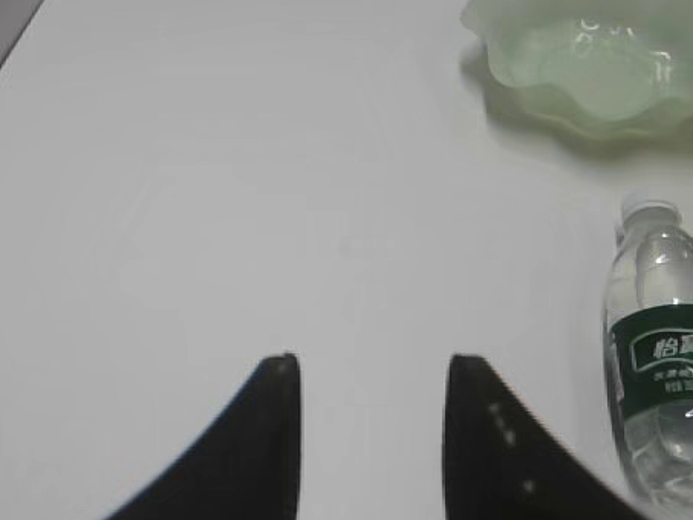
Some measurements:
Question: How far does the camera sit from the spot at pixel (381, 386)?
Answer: about 40.3cm

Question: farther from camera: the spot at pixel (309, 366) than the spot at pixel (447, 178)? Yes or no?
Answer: no

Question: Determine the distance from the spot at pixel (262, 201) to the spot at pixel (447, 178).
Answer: about 12.5cm

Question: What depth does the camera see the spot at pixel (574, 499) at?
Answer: about 7.9cm

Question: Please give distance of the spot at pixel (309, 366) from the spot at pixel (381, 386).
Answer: about 4.0cm

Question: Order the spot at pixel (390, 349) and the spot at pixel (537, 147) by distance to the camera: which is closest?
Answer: the spot at pixel (390, 349)

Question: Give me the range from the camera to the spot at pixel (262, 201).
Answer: about 48.5cm

